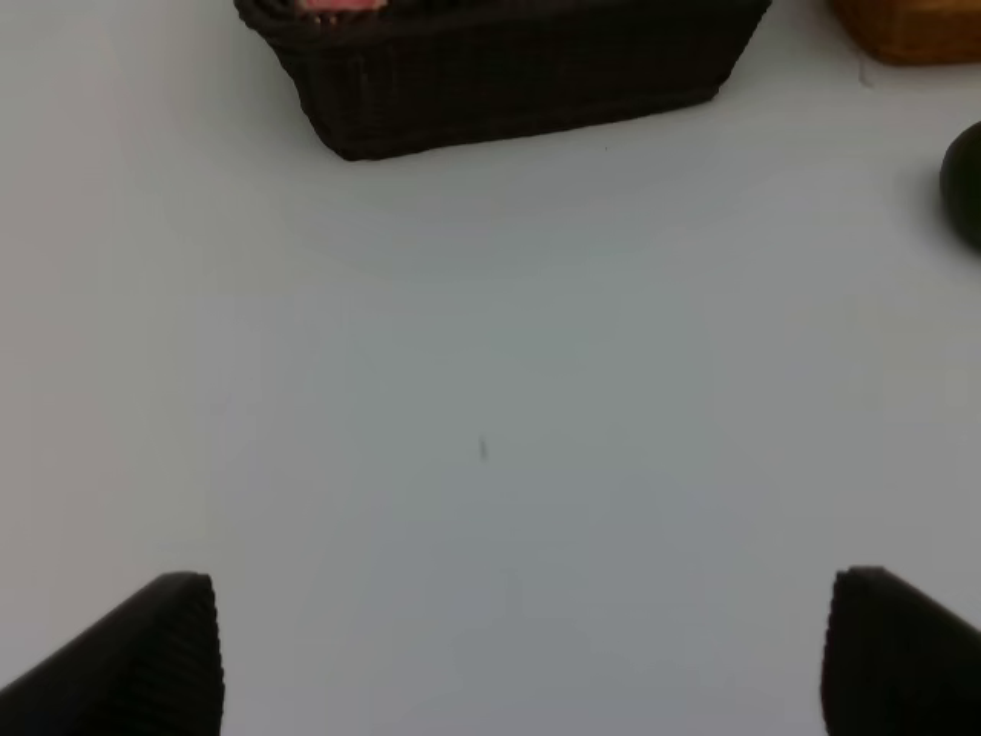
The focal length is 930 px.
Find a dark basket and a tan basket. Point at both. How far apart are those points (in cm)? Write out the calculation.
Dark basket: at (506, 69), depth ≈ 47.4 cm
Tan basket: at (912, 31), depth ≈ 55.7 cm
Gap across the image ≈ 24.6 cm
Depth gap = 55.7 − 47.4 = 8.3 cm
Distance = √(gap across the image² + depth gap²) = √(24.6² + 8.3²) = 26.0 cm
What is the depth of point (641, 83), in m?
0.51
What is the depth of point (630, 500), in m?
0.40
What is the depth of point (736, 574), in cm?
38.3
